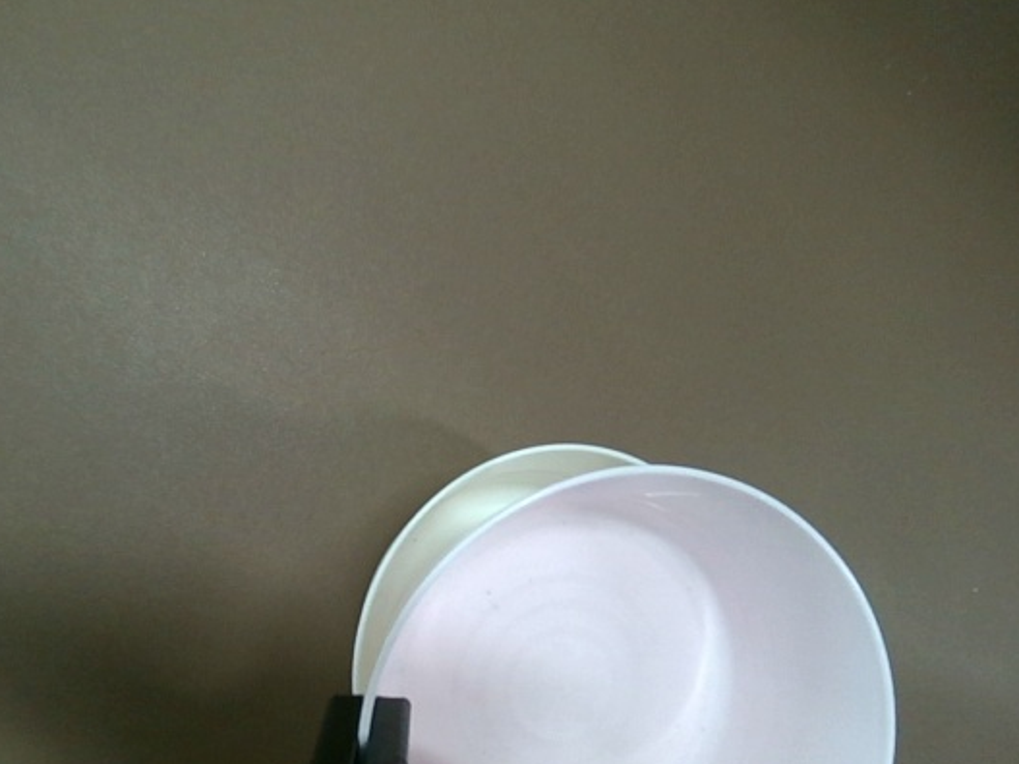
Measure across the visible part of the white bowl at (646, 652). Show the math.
Actual span ~ 10.3 cm
Opposite edges: (424, 583), (891, 751)
Span in the image = sqrt((891 - 424)**2 + (751 - 583)**2) = 496 px
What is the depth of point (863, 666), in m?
0.154
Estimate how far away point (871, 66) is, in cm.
29.0
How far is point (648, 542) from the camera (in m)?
0.181
